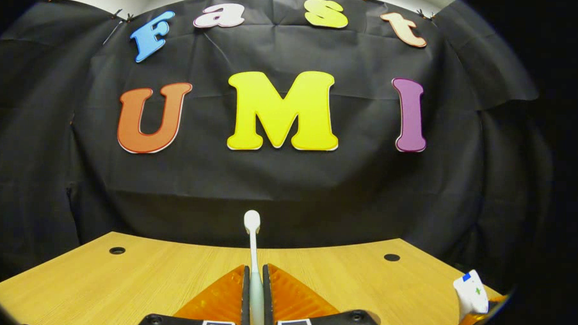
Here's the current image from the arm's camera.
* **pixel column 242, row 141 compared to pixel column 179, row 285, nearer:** Pixel column 179, row 285
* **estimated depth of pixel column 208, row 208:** 55.5 cm
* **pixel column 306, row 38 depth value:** 65.5 cm
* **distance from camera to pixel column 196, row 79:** 59.9 cm
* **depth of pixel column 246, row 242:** 57.5 cm
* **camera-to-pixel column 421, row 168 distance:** 64.6 cm
